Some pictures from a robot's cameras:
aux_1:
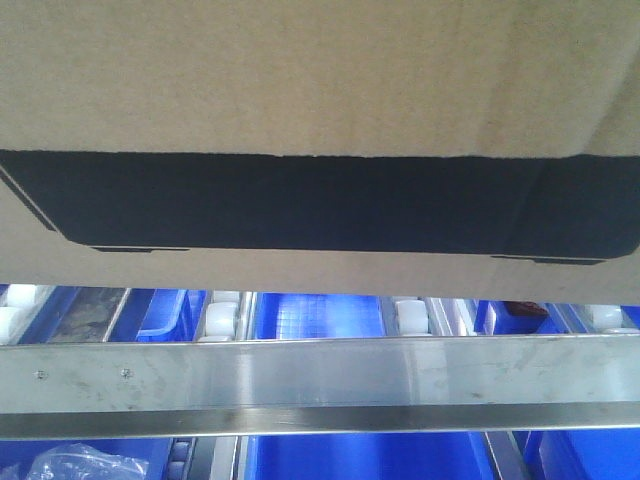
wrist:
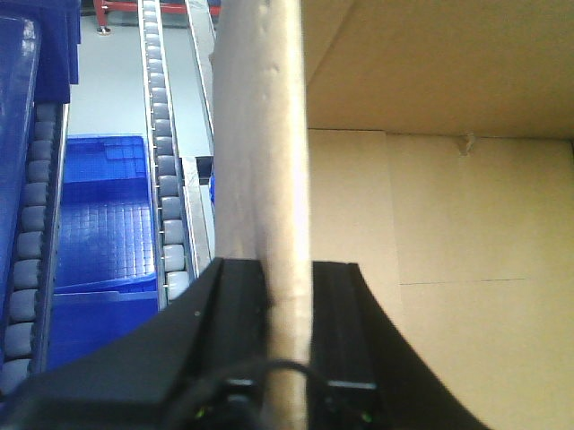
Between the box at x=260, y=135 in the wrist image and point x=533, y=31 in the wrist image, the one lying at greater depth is point x=533, y=31 in the wrist image.
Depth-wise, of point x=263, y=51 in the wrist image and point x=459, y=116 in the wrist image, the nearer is point x=263, y=51 in the wrist image.
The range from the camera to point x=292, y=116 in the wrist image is ten centimetres.
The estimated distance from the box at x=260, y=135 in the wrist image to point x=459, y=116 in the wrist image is twenty-eight centimetres.
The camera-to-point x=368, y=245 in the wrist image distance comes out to thirty-four centimetres.
